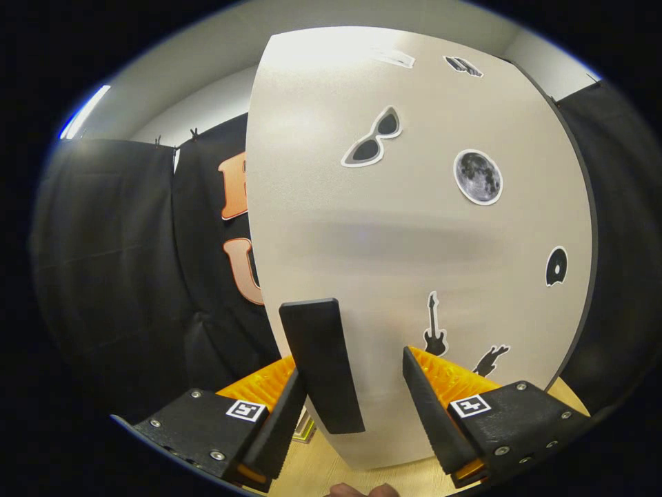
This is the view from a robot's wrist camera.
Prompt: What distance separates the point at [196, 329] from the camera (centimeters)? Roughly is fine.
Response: 80

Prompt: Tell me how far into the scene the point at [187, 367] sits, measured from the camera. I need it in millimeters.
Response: 686

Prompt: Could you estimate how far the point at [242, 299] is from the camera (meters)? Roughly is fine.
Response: 0.81

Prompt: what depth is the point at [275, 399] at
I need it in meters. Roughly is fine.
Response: 0.08

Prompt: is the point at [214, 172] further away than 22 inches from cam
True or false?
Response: True.

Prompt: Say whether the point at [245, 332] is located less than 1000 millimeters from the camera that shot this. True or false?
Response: True.

